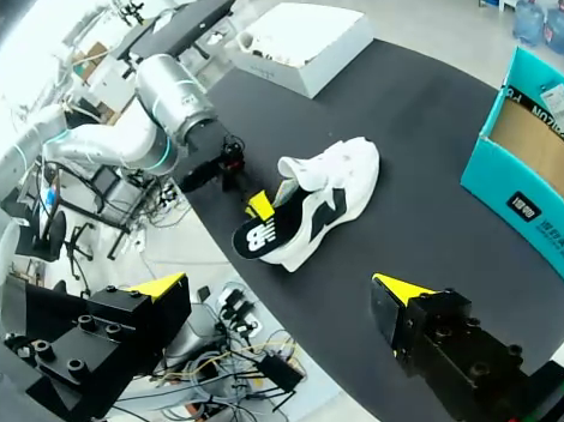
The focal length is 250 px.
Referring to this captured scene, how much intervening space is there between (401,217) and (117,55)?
3139 millimetres

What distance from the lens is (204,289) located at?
1413 millimetres

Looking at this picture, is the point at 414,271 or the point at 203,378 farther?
the point at 203,378

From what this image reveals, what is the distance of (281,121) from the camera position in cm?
60.5

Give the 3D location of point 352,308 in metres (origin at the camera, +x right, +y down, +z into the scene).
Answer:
(0.120, 0.171, 0.405)

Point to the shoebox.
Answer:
(549, 166)

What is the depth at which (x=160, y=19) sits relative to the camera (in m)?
1.654

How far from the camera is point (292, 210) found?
0.416 meters

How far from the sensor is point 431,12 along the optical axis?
4.835ft

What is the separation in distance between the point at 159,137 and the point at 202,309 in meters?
1.019

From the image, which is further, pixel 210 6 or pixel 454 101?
pixel 210 6

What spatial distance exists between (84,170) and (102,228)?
29.58 inches

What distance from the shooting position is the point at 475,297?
0.318m

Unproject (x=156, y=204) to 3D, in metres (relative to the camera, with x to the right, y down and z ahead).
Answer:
(-1.009, -0.038, 1.874)

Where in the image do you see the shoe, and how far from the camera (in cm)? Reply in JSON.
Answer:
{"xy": [328, 187], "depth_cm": 39.8}

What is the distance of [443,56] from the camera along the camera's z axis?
4.283ft

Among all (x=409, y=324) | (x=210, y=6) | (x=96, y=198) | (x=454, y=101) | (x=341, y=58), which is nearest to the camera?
(x=409, y=324)

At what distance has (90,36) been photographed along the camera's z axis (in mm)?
2356

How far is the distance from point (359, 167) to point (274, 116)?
301 mm
